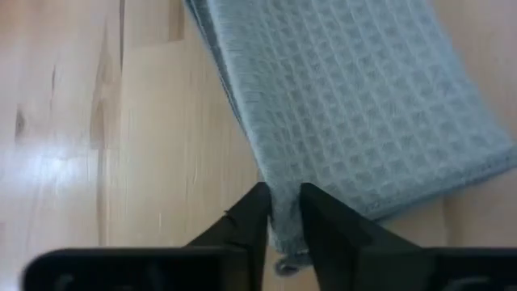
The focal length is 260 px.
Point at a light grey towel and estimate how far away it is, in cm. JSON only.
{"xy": [365, 117], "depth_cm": 11.6}
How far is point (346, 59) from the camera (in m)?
0.12
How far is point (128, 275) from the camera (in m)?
0.04
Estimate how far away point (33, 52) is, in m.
0.19
